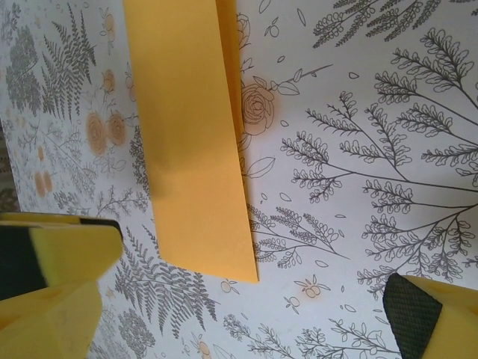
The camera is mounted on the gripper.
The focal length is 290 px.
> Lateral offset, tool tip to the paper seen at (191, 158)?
Probably 3.2 centimeters left.
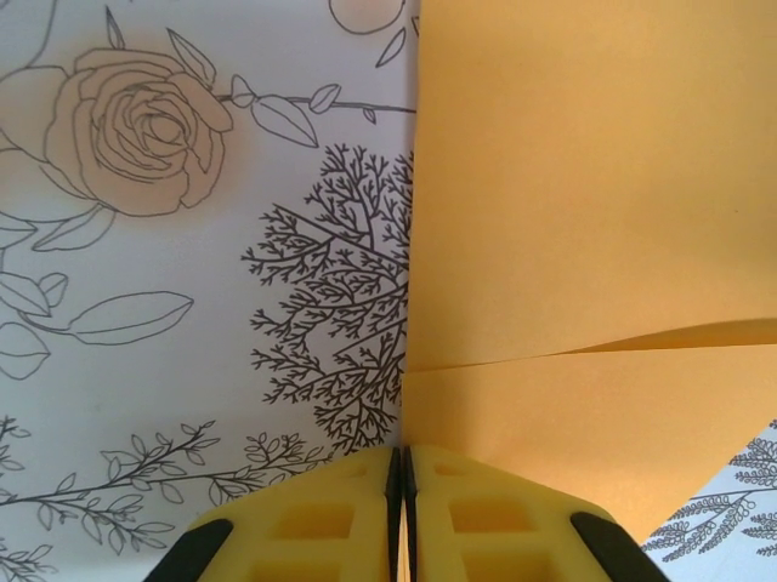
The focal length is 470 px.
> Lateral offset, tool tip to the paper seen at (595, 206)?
Probably 3.6 centimeters right.
